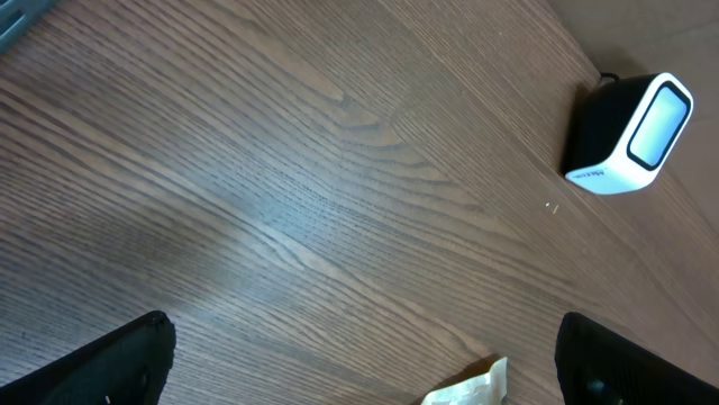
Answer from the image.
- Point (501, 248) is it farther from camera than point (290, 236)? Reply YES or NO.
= YES
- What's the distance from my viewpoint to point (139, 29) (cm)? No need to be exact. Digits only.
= 23
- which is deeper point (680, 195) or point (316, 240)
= point (680, 195)
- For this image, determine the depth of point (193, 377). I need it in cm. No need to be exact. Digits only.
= 25
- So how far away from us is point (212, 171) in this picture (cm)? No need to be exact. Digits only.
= 25
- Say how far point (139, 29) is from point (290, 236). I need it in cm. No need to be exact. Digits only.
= 17
